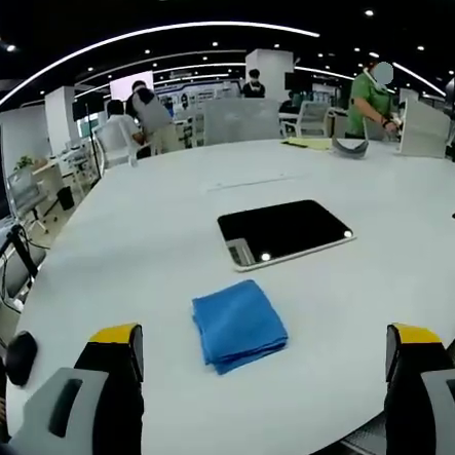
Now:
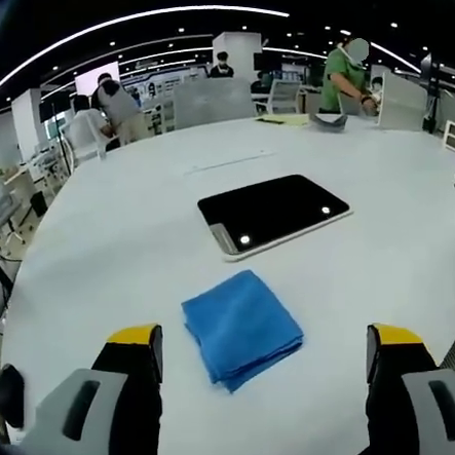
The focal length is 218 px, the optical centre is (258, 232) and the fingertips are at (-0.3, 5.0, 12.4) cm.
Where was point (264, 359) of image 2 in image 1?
[250, 353]
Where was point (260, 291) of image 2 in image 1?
[258, 297]
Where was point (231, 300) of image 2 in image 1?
[232, 302]
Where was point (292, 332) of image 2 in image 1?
[277, 333]
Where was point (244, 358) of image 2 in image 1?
[234, 349]
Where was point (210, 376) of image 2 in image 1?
[204, 358]
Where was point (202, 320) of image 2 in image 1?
[207, 315]
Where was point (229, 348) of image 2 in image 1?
[223, 339]
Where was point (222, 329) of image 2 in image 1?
[221, 323]
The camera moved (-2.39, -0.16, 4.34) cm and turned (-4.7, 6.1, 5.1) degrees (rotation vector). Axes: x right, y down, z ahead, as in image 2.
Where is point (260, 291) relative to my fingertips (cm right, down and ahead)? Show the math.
In image 1: (258, 297)
Lens distortion: small
With the camera's turn undone = (258, 297) rotated by (4.7, -6.1, -5.1) degrees = (240, 279)
Shift in x = 240 − 260 = -20 px
Pixels from centre = 240 − 258 = -18 px
Depth = (focal length × move right − pixels from centre × move ahead) / shift = (218 × (-2.39) − (-18) × 4.34) / (-20) = (-521.02 − (-78.12)) / (-20) = -442.9 / (-20) = 22.1 cm
Right of the camera = (x − centre x) × depth / focal length = (260 − 258) × 22.1 / 218 = 0.2 cm
Down from the camera = (y − centre y) × depth / focal length = (291 − 232) × 22.1 / 218 = 6.0 cm
Offset = (right, down, depth) − fingertips = (0.2, 6.0, 22.1) − (-0.3, 5.0, 12.4) = (0.5, 1.0, 9.7) cm
Between the fingers? no
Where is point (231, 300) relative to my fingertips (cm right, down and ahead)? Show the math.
In image 1: (232, 302)
Lens distortion: small
With the camera's turn undone = (232, 302) rotated by (4.7, -6.1, -5.1) degrees = (215, 287)
Shift in x = 215 − 231 = -16 px
Pixels from centre = 215 − 258 = -43 px
Depth = (focal length × move right − pixels from centre × move ahead) / shift = (218 × (-2.39) − (-43) × 4.34) / (-16) = (-521.02 − (-186.62)) / (-16) = -334.4 / (-16) = 20.9 cm
Right of the camera ≈ -2.7 cm
Down from the camera ≈ 6.8 cm
Offset = (right, down, depth) − fingertips = (-2.7, 6.8, 20.9) − (-0.3, 5.0, 12.4) = (-2.4, 1.8, 8.5) cm
Between the fingers? no
